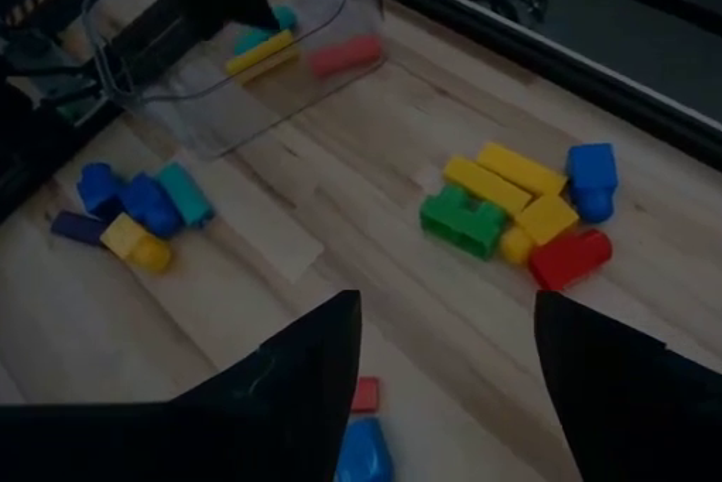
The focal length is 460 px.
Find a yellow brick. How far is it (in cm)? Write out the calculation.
Position in the image: (486, 185)
Endpoints: (447, 164), (525, 206)
Apparent span = sqrt((525 - 447)^2 + (206 - 164)^2) = 89 px
Real span ≈ 7.7 cm
Depth = focal length * real span / apparent span = 460 * 7.7 / 89 = 39.8 cm
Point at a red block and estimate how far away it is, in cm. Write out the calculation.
Position in the image: (568, 257)
Endpoints: (534, 278), (606, 236)
Apparent span = sqrt((606 - 534)^2 + (278 - 236)^2) = 83 px
Real span ≈ 6.2 cm
Depth = focal length * real span / apparent span = 460 * 6.2 / 83 = 34.4 cm
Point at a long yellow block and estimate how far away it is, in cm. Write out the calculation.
Position in the image: (550, 218)
Endpoints: (530, 235), (565, 202)
Apparent span = sqrt((565 - 530)^2 + (235 - 202)^2) = 48 px
Real span ≈ 3.8 cm
Depth = focal length * real span / apparent span = 460 * 3.8 / 48 = 36.4 cm
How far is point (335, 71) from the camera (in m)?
0.477
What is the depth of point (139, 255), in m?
0.407
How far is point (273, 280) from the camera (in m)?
0.404
